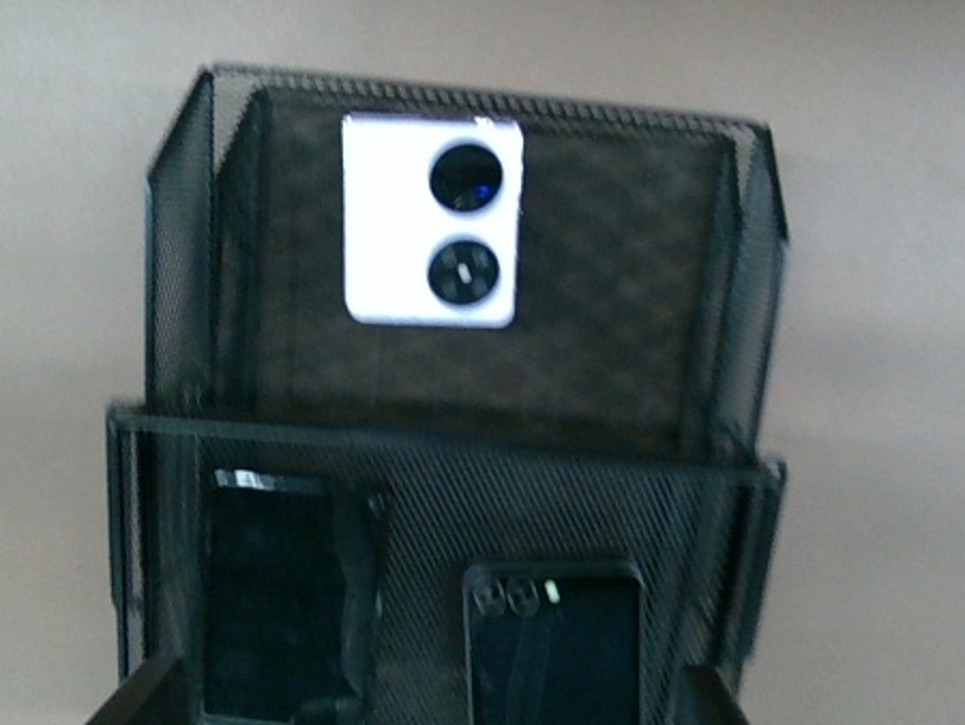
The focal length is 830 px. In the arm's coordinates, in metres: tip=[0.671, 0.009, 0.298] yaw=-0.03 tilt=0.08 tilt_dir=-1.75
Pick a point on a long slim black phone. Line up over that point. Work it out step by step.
Long slim black phone: pixel (271, 638)
Going straight down, the gripper lands at: (475, 389)
Gap right in the image ~ -0.107 m
Gap up in the image ~ -0.122 m
Image right, in the arm's axes = (cos(yaw), sin(yaw)) = (cos(-0.03), sin(-0.03)) = (1.000, -0.030)
Image up, in the arm's axes = (-sin(yaw), cos(yaw)) = (0.030, 1.000)
Move = gap right * image right + gap up * image up = -0.107 * (1.000, -0.030) + (-0.122) * (0.030, 1.000) = (-0.111, -0.119) m
Target = tip + move = (0.671, 0.009) + (-0.111, -0.119) = (0.560, -0.110) m
Length of the move = sqrt((-0.111)**2 + (-0.119)**2) = 0.163 m
Already lined up (within 0.02 m)? 0.163 >= 0.02, so no
